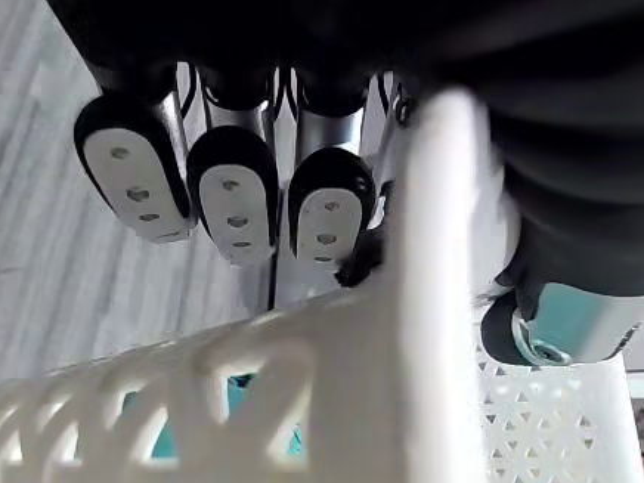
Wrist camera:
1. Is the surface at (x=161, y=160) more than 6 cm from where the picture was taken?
yes
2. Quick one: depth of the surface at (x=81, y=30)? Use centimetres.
Maybe 7.6 cm.
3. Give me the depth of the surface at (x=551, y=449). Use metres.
Its depth is about 0.187 m.
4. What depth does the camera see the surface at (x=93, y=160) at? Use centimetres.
Approximately 9.8 cm.
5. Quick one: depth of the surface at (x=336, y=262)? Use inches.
Roughly 4.6 in from the viewpoint.
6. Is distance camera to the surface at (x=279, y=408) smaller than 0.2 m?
yes
